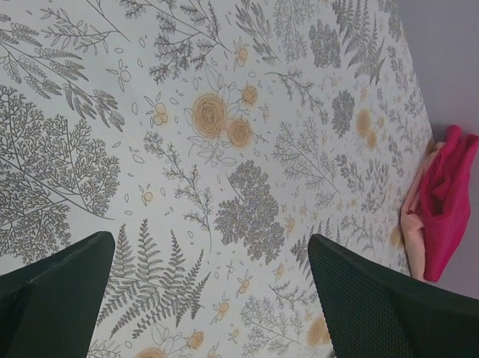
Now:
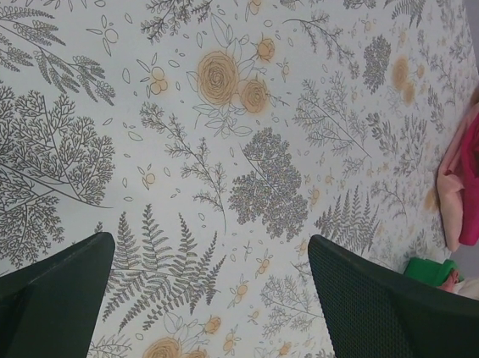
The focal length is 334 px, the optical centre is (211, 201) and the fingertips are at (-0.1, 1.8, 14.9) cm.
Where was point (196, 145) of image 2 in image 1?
[188, 171]
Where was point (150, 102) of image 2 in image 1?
[152, 131]
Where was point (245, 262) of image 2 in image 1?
[227, 281]
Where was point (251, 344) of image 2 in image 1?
out of view
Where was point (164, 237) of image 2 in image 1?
[157, 250]
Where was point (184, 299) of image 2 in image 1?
[171, 311]
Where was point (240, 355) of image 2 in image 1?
out of view
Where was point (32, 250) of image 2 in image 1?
[42, 251]
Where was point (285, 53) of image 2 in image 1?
[265, 99]
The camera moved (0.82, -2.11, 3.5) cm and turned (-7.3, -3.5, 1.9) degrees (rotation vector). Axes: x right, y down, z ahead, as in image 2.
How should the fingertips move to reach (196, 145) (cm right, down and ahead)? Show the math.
Match in image 1: (188, 171)
Lens distortion: small
Corrected for the turn = (188, 171) rotated by (7.3, 3.5, -1.9) degrees = (206, 128)
Shift in y = 128 - 145 = -17 px
Pixels from centre = 128 - 201 = -73 px
Depth = (focal length * move down - pixels from centre * move ahead) / shift = (334 * (-2.11) - (-73) * 3.5) / (-17) = (-704.74 - (-255.5)) / (-17) = -449.24 / (-17) = 26.4 cm
Right of the camera = (x - centre x) * depth / focal length = (196 - 211) * 26.4 / 334 = -1.2 cm
Down from the camera = (y - centre y) * depth / focal length = (145 - 201) * 26.4 / 334 = -4.4 cm
From the fingertips = (right, down, depth) - fingertips = (-1.2, -4.4, 26.4) - (-0.1, 1.8, 14.9) = (-1.1, -6.2, 11.5) cm
If I closed now, would that point be between the fingertips? no
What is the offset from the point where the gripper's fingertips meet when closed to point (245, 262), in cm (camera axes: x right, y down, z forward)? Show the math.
Match in image 1: (227, 281)
Lens distortion: small
Corrected for the turn = (227, 281) rotated by (7.3, 3.5, -1.9) degrees = (249, 236)
Shift in y = 236 - 262 = -26 px
Pixels from centre = 236 - 201 = 35 px
Depth = (focal length * move down - pixels from centre * move ahead) / shift = (334 * (-2.11) - 35 * 3.5) / (-26) = (-704.74 - 122.5) / (-26) = -827.24 / (-26) = 31.8 cm
Right of the camera = (x - centre x) * depth / focal length = (245 - 211) * 31.8 / 334 = 3.2 cm
Down from the camera = (y - centre y) * depth / focal length = (262 - 201) * 31.8 / 334 = 5.8 cm
From the fingertips = (right, down, depth) - fingertips = (3.2, 5.8, 31.8) - (-0.1, 1.8, 14.9) = (3.3, 4.0, 16.9) cm
If I closed now, would that point be between the fingertips? no
